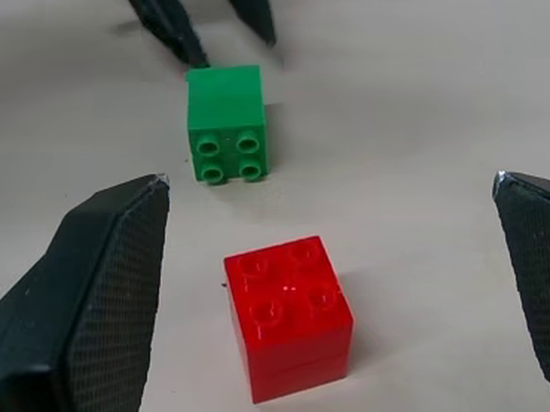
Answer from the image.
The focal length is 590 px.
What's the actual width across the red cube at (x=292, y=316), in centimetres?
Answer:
3.2 cm
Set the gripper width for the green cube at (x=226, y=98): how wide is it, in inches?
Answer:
1.2 in
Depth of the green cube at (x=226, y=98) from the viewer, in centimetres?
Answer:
24.1 cm
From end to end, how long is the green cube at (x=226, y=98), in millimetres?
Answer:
46 mm
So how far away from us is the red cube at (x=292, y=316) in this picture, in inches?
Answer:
6.7 in
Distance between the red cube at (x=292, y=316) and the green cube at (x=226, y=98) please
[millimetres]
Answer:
101 mm
